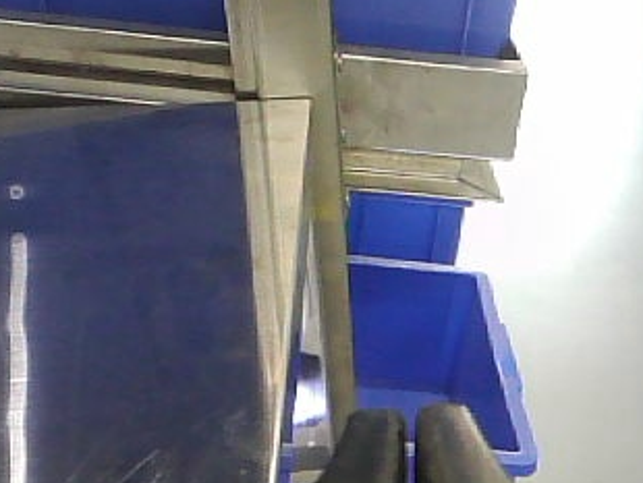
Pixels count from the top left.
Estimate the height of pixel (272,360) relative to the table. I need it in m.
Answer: 0.000 m.
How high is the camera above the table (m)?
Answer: 0.225 m.
